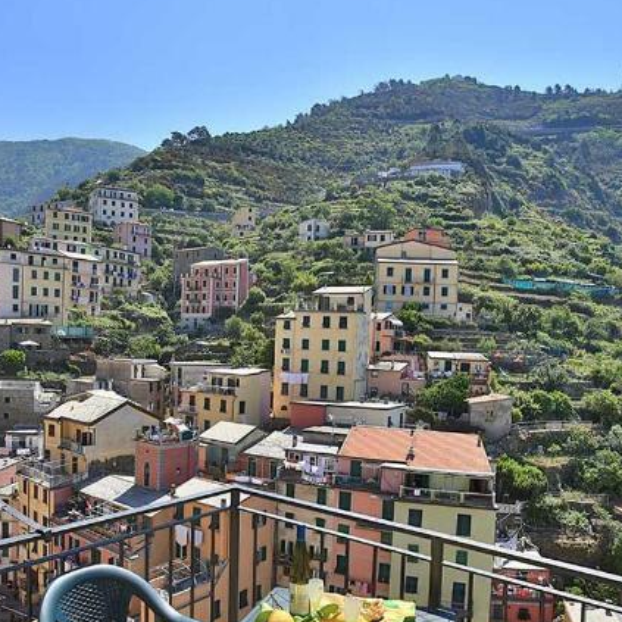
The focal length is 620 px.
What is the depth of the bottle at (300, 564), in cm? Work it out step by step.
Endpoints: (301, 525), (298, 615)
Physical size ≈ 33.2 cm
Size in the image = √((301 − 298)² + (615 − 525)²) = 90 px
Depth = focal length × physical size / size in the image = 620 × 33.2 / 90 = 228.7 cm
